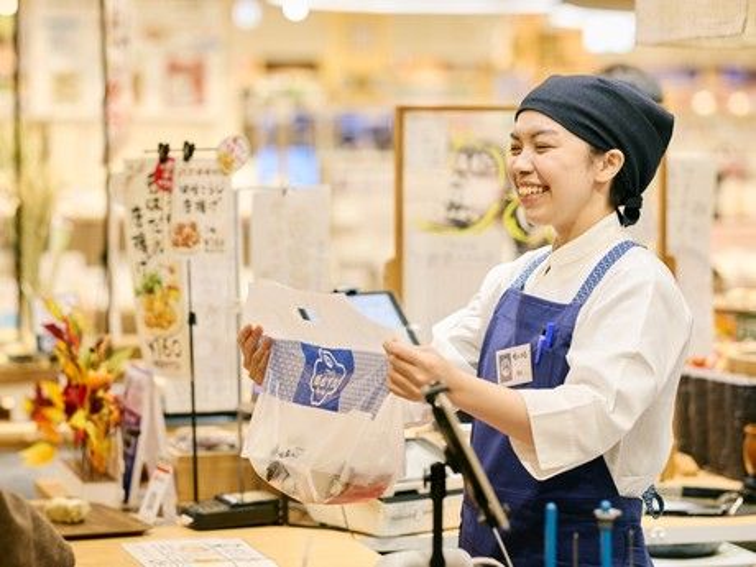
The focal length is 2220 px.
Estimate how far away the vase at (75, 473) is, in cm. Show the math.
Endpoints: (119, 433), (119, 507)
Actual size: about 19.6 cm
Size in the image = 507 - 433 = 74 px
Distance = focal length * actual size / size in the image = 2220 * 19.6 / 74 = 588.0 cm
